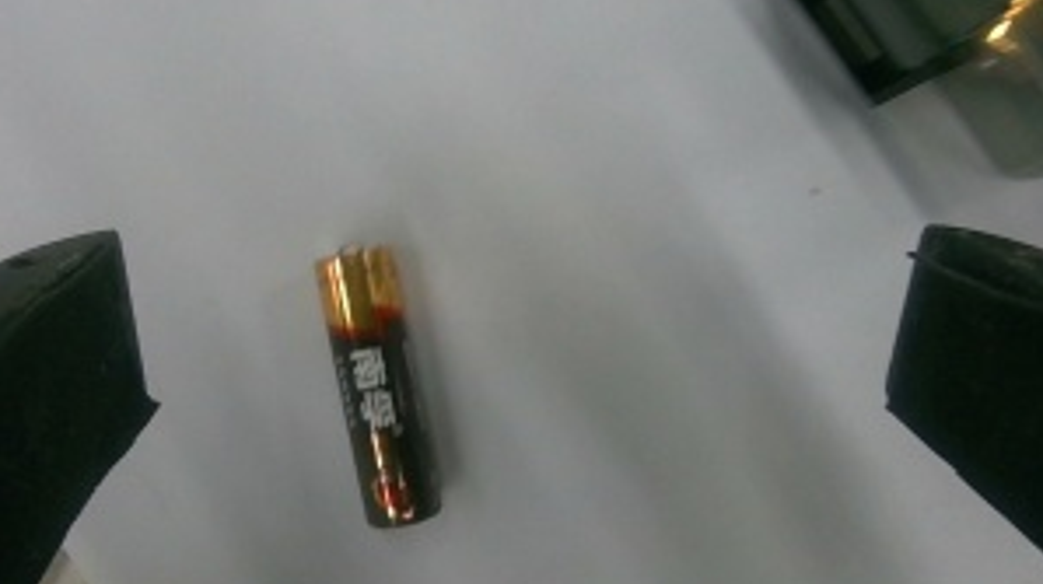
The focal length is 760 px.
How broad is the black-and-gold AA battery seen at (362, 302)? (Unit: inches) 0.5 inches.
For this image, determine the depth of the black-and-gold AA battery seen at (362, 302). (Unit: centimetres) 13.3 centimetres.
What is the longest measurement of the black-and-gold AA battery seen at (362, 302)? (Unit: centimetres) 5.0 centimetres.
